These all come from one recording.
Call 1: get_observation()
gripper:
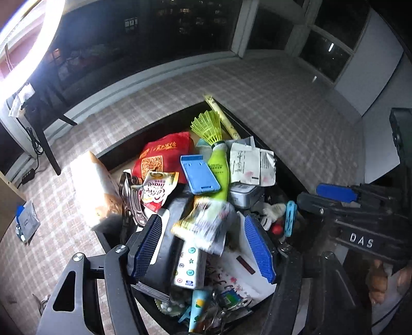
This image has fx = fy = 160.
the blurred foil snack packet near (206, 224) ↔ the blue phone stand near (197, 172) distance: 72 millimeters
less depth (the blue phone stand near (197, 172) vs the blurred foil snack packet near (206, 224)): the blurred foil snack packet
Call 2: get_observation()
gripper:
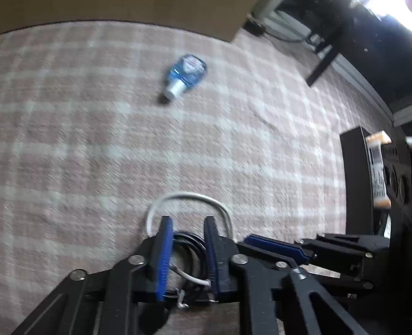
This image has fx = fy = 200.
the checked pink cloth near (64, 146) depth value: 118 millimeters
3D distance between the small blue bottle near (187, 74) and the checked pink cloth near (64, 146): 116 millimeters
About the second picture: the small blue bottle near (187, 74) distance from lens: 155 millimeters
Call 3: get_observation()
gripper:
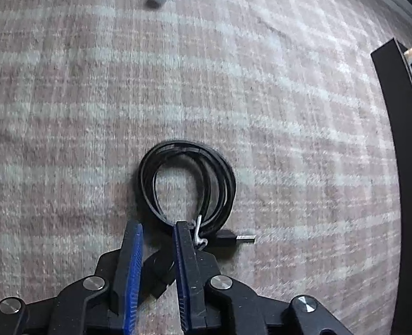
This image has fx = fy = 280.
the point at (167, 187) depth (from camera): 151 millimeters
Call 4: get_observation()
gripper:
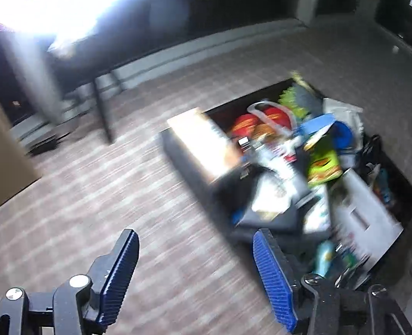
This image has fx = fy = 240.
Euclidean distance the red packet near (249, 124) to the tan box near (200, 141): 103 millimeters
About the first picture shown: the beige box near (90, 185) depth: 149 millimeters
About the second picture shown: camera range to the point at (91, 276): 61 millimeters
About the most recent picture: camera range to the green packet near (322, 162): 260 millimeters
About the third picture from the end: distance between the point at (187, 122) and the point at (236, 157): 53 millimeters
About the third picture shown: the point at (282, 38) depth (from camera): 215 millimeters
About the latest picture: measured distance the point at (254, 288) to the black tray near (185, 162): 177 millimeters
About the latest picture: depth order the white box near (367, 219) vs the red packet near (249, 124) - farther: the red packet
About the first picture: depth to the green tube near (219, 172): 200 millimeters
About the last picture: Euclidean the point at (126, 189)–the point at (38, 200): 155 millimeters
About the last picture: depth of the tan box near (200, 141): 263 millimeters
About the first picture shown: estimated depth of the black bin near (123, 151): 236 millimeters
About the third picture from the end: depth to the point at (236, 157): 171 millimeters
